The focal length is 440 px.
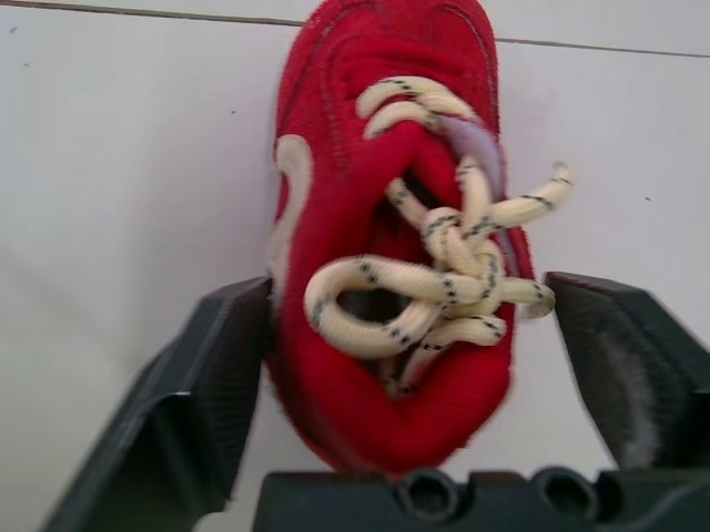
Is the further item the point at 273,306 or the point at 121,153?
the point at 121,153

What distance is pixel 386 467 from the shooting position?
3.01 inches

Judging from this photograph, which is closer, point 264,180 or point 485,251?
point 485,251

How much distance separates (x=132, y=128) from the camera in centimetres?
13.1

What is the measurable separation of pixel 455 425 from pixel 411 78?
7.5cm

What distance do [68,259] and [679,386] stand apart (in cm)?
14.0

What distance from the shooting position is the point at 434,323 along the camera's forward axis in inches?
3.29

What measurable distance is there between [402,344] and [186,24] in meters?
0.131

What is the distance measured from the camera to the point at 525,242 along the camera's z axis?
0.098 m

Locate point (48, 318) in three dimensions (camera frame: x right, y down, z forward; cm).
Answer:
(-8.1, 1.5, 11.4)

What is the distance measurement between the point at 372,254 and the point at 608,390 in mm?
51

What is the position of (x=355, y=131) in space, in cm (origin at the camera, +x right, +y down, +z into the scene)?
(0.0, -2.9, 9.4)

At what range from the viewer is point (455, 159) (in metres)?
0.091

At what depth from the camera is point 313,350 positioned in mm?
78

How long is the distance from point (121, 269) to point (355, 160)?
0.076m

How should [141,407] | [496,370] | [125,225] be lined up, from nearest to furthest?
1. [141,407]
2. [496,370]
3. [125,225]

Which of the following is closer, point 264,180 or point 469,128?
point 469,128

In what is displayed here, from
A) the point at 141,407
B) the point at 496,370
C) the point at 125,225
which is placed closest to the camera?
the point at 141,407

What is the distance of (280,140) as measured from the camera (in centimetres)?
11.0

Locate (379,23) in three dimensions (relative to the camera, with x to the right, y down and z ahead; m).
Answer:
(0.006, -0.061, 0.109)

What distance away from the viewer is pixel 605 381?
78mm

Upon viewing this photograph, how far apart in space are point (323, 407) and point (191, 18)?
0.447ft

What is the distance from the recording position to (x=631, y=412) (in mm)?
71
